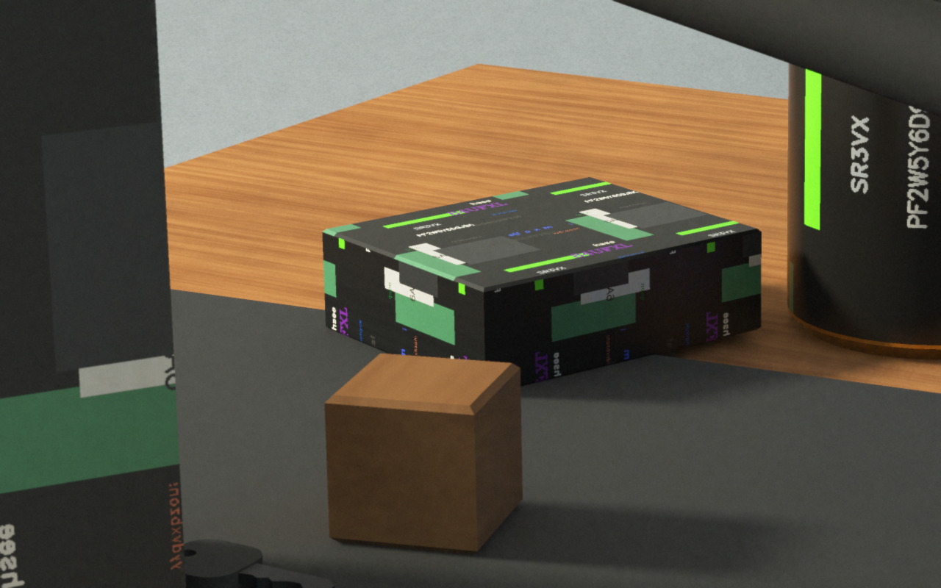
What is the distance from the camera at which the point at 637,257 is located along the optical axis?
746 millimetres

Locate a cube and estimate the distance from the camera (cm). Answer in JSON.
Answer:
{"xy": [424, 453], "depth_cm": 62.3}

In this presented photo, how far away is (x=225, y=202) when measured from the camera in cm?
92.3

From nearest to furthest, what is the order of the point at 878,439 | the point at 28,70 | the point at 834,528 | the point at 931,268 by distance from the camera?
the point at 28,70 < the point at 834,528 < the point at 878,439 < the point at 931,268

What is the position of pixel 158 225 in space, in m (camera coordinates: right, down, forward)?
(-0.055, -0.012, 0.537)

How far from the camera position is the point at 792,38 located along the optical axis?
2.065 feet

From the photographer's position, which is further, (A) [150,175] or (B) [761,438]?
(B) [761,438]

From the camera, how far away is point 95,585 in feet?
1.802

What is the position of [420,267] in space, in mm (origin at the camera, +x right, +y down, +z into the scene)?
(-12, -6, 742)

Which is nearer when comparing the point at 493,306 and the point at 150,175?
the point at 150,175

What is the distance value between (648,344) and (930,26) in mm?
164

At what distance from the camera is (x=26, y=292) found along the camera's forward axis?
1.739ft

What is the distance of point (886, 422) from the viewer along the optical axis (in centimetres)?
70.3

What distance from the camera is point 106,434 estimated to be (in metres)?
0.543

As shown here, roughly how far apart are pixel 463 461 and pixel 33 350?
118 millimetres

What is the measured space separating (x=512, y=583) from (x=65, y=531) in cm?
10.7

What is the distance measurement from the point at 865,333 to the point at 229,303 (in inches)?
6.74

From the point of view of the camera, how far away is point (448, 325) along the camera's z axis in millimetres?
736
